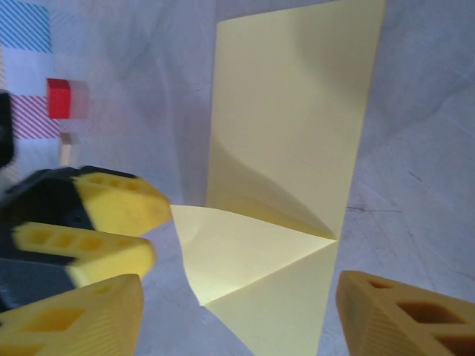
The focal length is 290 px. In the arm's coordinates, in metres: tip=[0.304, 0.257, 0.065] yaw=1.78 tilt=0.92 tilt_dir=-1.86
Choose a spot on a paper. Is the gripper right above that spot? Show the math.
Paper: pixel (294, 68)
Where the gripper would land: (331, 251)
Gap right in the picture ≈ -0.016 m
Gap up in the picture ≈ 0.081 m
Picture right, in the arm's axes = (cos(yaw), sin(yaw)) = (cos(1.78), sin(1.78)) = (-0.208, 0.978)
Picture up, in the arm's axes = (-sin(yaw), cos(yaw)) = (-0.978, -0.208)
Move = gap right * picture right + gap up * picture up = -0.016 * (-0.208, 0.978) + 0.081 * (-0.978, -0.208) = (-0.076, -0.032) m
Goal = tip + move = (0.304, 0.257) + (-0.076, -0.032) = (0.228, 0.225) m
Length of the move = sqrt((-0.076)^2 + (-0.032)^2) = 0.082 m
Lined up (within 0.02 m)? 0.082 >= 0.02, so no
